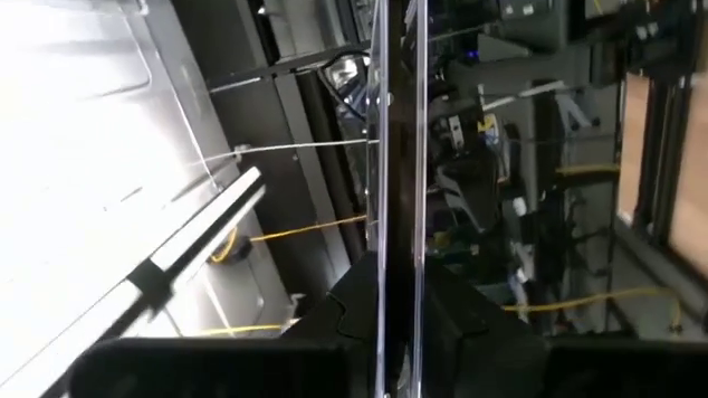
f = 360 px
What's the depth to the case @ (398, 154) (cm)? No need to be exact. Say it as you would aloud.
nine centimetres
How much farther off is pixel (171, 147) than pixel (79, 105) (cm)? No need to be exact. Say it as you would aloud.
seventy-one centimetres
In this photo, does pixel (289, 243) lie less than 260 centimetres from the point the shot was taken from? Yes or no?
no
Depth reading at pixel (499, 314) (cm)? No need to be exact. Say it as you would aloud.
six centimetres
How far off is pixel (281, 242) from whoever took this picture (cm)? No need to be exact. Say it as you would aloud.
four hundred seven centimetres
